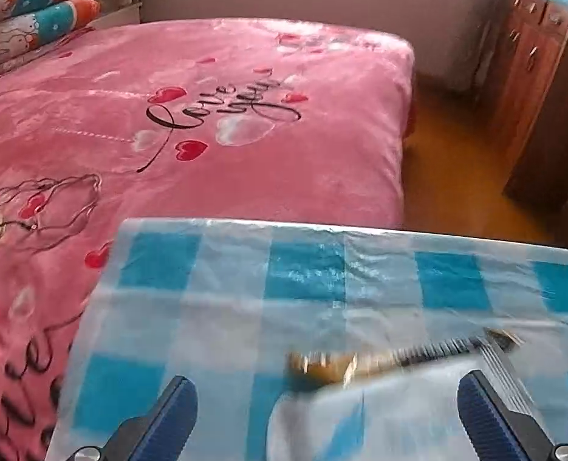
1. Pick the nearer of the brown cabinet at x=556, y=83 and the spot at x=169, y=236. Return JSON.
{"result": "spot at x=169, y=236"}
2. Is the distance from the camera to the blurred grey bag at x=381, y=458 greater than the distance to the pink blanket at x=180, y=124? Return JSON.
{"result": false}
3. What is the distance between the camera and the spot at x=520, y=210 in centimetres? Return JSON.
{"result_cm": 127.5}
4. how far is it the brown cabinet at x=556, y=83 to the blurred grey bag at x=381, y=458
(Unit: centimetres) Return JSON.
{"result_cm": 139.1}
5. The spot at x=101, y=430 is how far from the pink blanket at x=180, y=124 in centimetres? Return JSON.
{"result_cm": 53.9}
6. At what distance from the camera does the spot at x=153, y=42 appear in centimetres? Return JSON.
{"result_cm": 115.2}
